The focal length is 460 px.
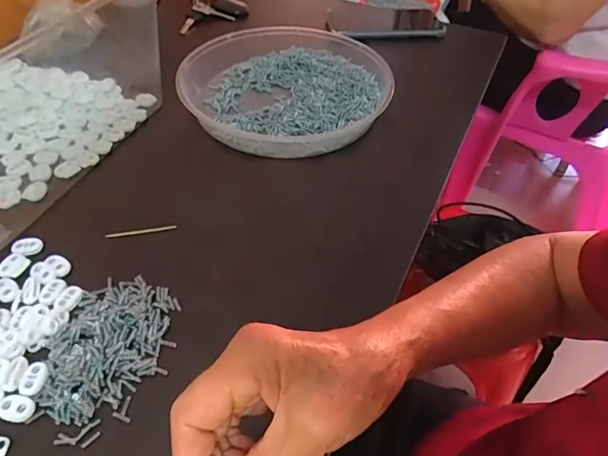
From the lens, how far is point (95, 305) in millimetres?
348

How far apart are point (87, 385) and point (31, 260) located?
0.132 meters

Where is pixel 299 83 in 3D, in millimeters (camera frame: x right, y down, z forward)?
(-4, -173, 556)

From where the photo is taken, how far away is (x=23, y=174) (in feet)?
1.473

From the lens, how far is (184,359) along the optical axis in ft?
1.071

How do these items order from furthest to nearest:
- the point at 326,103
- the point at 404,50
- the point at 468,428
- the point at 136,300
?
the point at 404,50 → the point at 326,103 → the point at 468,428 → the point at 136,300

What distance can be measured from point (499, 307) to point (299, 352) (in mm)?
154

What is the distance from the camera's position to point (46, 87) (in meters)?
0.538

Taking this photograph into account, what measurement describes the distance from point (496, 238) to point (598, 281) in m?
0.526

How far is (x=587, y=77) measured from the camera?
0.887 metres

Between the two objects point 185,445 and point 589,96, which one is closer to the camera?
point 185,445

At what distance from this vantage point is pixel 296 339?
20.9 centimetres

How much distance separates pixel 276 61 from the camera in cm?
58.0

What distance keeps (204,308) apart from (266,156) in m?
0.177

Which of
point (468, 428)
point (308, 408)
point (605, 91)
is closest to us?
point (308, 408)

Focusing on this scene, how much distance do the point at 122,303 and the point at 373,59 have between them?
0.394m

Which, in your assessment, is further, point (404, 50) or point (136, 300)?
point (404, 50)

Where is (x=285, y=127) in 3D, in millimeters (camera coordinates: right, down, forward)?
(-20, -107, 496)

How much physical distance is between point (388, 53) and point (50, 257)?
1.659 feet

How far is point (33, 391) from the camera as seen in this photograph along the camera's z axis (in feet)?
0.998

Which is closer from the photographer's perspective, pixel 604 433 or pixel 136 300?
pixel 604 433

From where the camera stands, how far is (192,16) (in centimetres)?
68.6

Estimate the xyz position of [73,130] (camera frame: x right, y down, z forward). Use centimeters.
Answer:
(-24.1, -10.2, 49.5)
